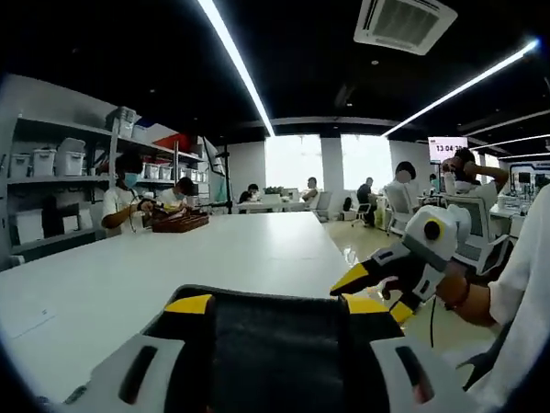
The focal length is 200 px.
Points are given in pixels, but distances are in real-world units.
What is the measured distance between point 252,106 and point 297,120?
1392mm

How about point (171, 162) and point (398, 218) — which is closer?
point (398, 218)

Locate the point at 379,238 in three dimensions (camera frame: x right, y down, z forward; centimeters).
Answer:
(210.4, 63.3, 347.0)

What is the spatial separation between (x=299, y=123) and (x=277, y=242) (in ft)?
16.534

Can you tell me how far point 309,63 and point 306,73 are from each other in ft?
1.019

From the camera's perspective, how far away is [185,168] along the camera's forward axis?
368.2cm

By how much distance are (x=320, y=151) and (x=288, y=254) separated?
5.600 meters

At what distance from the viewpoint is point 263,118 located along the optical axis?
12.721ft

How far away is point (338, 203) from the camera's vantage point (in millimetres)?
5670

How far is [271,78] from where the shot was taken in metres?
2.925

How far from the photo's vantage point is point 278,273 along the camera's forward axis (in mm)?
441

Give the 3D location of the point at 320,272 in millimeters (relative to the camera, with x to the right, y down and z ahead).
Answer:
(108, 155, 430)

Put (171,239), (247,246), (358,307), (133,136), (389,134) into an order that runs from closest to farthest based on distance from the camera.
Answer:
(358,307)
(247,246)
(171,239)
(133,136)
(389,134)

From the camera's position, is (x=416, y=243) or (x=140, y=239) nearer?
(x=416, y=243)

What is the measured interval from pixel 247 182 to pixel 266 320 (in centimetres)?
579.7

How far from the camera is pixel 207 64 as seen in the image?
2172 mm

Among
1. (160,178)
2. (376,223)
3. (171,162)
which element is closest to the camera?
(160,178)

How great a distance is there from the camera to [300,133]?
18.768 ft

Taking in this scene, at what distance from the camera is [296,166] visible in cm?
577.8

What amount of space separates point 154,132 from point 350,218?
534.5cm

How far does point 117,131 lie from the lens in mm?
1669

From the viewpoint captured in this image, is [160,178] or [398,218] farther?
[160,178]

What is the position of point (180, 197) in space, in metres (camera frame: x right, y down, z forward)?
(-1.141, -0.117, 2.155)
